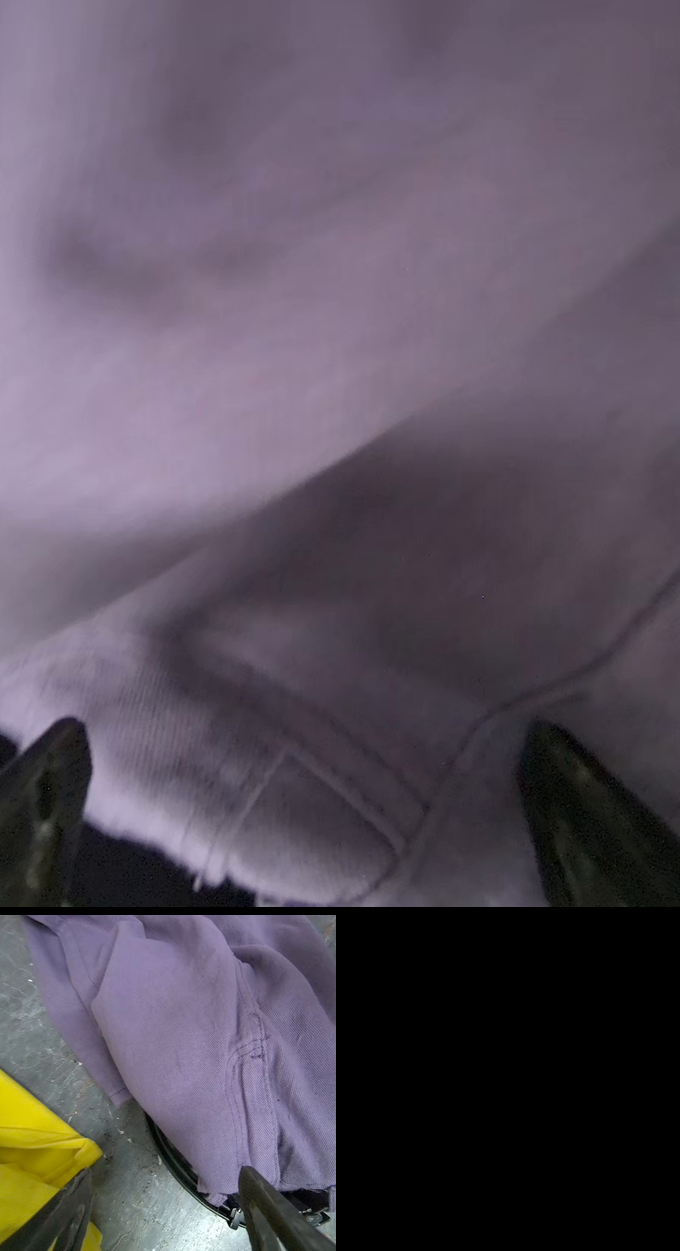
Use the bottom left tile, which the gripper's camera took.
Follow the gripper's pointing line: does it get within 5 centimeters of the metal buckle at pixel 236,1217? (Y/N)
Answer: N
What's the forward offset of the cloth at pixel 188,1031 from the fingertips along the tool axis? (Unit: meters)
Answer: 0.096 meters
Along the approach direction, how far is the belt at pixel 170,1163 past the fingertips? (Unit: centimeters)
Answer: 6.8 centimeters
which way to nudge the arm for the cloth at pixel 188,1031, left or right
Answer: right
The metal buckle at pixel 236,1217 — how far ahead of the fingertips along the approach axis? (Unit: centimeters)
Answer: 3.2 centimeters
